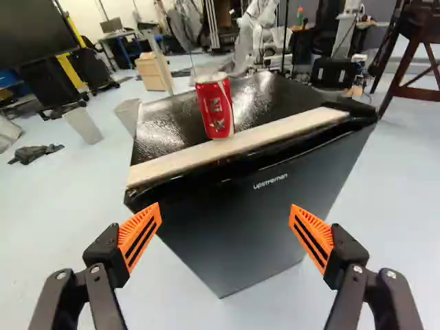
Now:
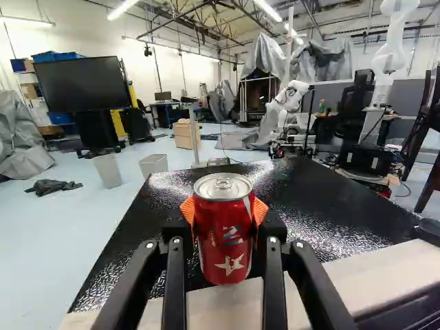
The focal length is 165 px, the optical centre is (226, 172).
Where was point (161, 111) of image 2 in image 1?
[115, 47]
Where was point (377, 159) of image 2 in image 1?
[344, 72]
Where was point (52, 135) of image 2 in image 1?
[4, 101]
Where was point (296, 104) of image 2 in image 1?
[272, 16]
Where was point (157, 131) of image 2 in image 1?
[119, 74]
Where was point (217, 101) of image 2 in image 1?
[180, 23]
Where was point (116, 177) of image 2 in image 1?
[95, 132]
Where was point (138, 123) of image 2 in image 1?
[94, 67]
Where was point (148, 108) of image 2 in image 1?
[98, 46]
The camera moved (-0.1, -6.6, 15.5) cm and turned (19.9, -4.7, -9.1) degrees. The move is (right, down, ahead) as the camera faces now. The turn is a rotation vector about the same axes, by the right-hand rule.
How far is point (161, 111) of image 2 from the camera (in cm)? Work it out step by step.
In image 1: (115, 47)
Lens distortion: small
With the camera's turn undone = (115, 47) rotated by (-19.9, 4.7, 9.1) degrees = (163, 113)
Disparity in x = 163 - 161 = 2 px, too small to triangulate
Depth ≈ 643.1 cm
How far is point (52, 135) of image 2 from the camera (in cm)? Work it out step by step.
In image 1: (4, 101)
Lens distortion: too large to triangulate
Depth ≈ 436.3 cm
